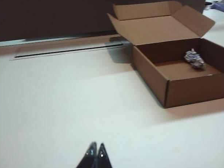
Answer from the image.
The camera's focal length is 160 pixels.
Question: Are the camera and the box at (183, 86) separated by more than 50 centimeters? Answer yes or no.
Answer: No

Question: Give the depth of the spot at (47, 151) relative to the camera. Give it in centimetres.
Answer: 25.4 centimeters

Question: Range to the spot at (156, 47) in centimetres?
Answer: 45.5 centimeters

Question: Length of the straight line joining the spot at (1, 102) and the box at (183, 86) in centimetres?
Answer: 37.5 centimeters

Question: the spot at (180, 151) further from lens than the spot at (48, 33)
Answer yes or no.
Answer: No

